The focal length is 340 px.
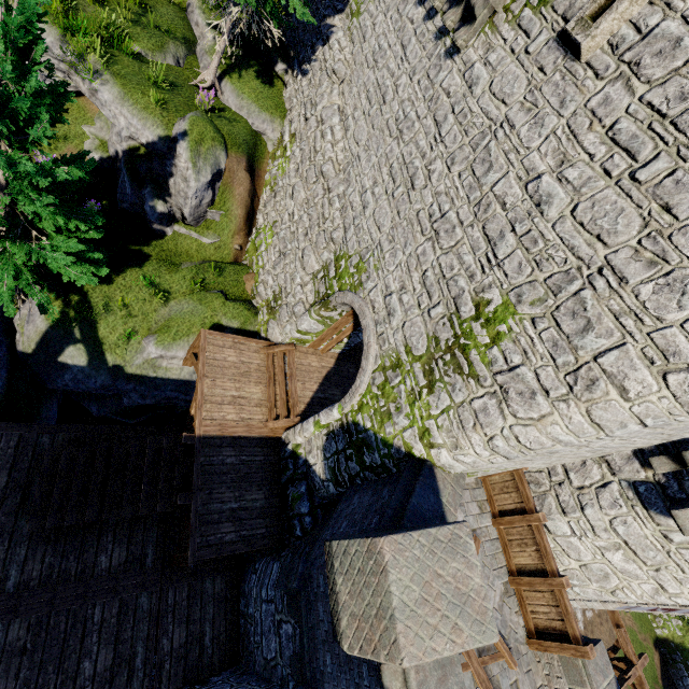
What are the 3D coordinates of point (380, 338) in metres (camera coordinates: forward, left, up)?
(8.01, -0.84, 0.14)

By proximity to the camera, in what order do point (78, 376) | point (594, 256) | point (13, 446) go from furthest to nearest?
point (78, 376) > point (13, 446) > point (594, 256)

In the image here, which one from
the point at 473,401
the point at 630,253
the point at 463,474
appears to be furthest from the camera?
the point at 463,474

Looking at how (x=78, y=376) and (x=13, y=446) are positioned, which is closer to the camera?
(x=13, y=446)

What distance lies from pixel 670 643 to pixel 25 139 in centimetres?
4702

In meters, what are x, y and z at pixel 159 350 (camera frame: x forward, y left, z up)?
(11.07, 5.93, -0.19)

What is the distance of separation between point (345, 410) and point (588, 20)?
819cm

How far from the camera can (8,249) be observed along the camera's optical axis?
8547 mm

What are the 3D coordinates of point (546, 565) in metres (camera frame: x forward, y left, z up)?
(7.29, -4.27, -4.68)

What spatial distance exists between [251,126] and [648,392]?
567 inches

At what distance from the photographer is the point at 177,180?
10.9 m

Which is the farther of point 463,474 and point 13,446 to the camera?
point 13,446

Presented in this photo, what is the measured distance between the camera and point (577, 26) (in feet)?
17.6

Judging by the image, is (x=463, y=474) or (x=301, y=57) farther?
(x=301, y=57)

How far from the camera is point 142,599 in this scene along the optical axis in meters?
8.47

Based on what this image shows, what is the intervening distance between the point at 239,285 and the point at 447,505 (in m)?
10.1

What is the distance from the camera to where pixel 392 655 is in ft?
13.5

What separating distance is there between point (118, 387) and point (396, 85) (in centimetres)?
1231

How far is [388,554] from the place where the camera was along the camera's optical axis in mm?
4473

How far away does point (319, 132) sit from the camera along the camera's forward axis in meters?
11.5

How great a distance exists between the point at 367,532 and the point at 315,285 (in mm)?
7217

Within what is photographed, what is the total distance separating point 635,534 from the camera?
25.1 feet

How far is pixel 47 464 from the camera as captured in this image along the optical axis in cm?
835
